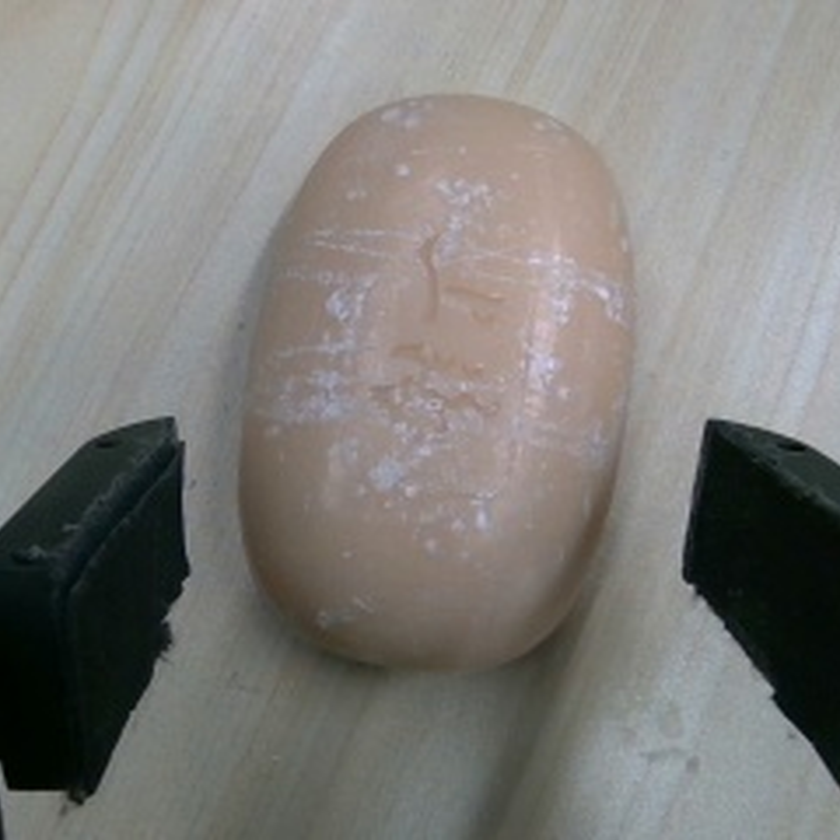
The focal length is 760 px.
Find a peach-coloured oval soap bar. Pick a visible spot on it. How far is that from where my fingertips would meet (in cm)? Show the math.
Where the fingertips would meet: pixel (436, 470), depth: about 11.4 cm
Peach-coloured oval soap bar: pixel (442, 369), depth: about 10.9 cm
Forward = object depth - fingertip depth = 10.9 - 11.4 = -0.5 cm
Right of the fingertips: about 0.1 cm
Down from the fingertips: about -1.5 cm
Total distance = sqrt(forward^2 + right^2 + down^2) = sqrt((-0.5)^2 + 0.1^2 + (-1.5)^2) = 1.6 cm
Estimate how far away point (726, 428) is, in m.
0.090
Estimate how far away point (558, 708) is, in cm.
12.6
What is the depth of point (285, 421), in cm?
11.1
